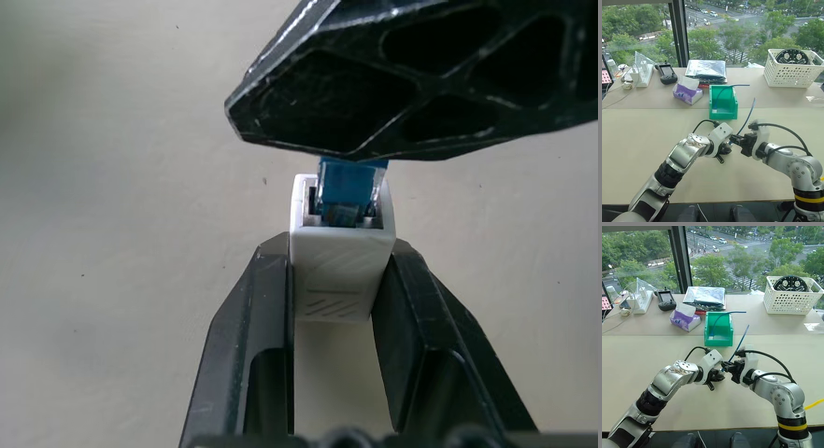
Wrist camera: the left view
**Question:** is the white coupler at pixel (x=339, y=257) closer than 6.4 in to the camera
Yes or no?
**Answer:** yes

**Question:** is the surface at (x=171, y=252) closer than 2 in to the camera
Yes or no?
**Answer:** no

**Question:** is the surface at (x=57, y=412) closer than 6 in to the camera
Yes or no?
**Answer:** yes

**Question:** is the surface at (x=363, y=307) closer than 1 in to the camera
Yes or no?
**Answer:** no

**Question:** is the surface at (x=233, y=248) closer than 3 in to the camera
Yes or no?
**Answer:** no

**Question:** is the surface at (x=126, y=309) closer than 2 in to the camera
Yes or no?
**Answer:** no

